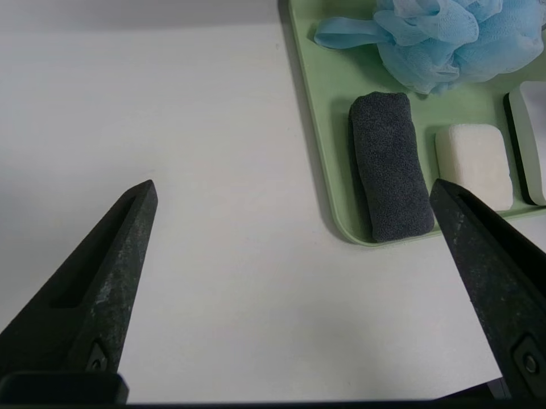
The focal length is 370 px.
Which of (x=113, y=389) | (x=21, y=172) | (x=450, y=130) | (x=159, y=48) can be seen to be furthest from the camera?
(x=450, y=130)

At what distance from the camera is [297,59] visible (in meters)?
0.348

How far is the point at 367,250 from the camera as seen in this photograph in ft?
1.096

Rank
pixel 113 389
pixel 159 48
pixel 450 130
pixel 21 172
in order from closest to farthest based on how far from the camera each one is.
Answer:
pixel 113 389 < pixel 21 172 < pixel 159 48 < pixel 450 130

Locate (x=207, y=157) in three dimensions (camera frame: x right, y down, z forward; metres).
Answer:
(-0.056, -0.040, 0.311)

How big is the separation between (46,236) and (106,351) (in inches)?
9.06

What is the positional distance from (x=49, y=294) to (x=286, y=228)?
24.8 centimetres

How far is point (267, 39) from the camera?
0.344 metres

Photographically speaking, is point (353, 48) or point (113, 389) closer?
point (113, 389)

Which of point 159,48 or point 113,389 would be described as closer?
point 113,389

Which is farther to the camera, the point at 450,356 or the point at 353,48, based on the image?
the point at 353,48

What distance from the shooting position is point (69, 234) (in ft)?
0.904

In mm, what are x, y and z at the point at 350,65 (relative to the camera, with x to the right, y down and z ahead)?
(75, -136, 359)

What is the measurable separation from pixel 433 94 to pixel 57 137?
33.7 cm

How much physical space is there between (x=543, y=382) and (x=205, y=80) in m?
0.309

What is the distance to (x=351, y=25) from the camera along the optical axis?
0.328m

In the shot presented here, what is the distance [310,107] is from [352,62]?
7.0 centimetres

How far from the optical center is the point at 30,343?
68 mm

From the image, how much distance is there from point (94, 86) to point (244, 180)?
0.482 ft

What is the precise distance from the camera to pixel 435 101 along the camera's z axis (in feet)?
1.236

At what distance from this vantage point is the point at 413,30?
0.297 meters

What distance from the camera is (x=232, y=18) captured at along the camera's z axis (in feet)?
1.111

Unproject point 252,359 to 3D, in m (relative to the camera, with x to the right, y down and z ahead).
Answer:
(-0.016, 0.125, 0.294)
